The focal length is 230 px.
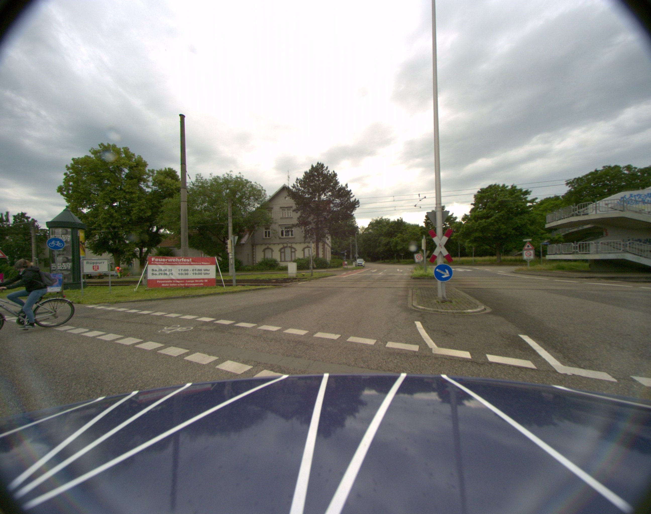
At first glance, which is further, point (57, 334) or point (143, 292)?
point (143, 292)

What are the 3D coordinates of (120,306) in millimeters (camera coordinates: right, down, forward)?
(-8218, 1887, 9131)

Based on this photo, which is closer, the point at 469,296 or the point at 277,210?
the point at 469,296

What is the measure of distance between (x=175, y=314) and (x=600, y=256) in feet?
84.2

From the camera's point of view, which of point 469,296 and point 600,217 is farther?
point 600,217

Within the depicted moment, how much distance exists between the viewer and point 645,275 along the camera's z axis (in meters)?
15.3

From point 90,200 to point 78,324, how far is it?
4606 cm

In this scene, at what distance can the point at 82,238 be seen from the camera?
15087mm

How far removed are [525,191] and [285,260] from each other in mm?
40749

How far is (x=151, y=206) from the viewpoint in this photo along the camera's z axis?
40636 millimetres

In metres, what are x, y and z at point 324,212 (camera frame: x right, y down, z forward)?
(-0.42, -7.61, 37.38)

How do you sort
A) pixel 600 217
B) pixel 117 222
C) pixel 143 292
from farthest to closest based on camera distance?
pixel 117 222, pixel 600 217, pixel 143 292

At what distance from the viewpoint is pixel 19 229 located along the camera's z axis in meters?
40.7

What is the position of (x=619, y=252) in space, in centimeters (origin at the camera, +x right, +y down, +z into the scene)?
(2252, -52, 1759)

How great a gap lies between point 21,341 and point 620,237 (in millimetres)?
32112

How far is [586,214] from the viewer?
655 inches

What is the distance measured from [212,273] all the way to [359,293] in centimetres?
878

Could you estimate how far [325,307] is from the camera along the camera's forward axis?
7927 mm

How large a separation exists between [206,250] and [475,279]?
3373 centimetres

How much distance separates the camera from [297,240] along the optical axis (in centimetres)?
4066

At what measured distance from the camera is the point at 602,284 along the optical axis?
496 inches

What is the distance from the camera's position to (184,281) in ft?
43.3

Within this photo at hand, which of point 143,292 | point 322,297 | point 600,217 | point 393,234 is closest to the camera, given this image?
point 322,297
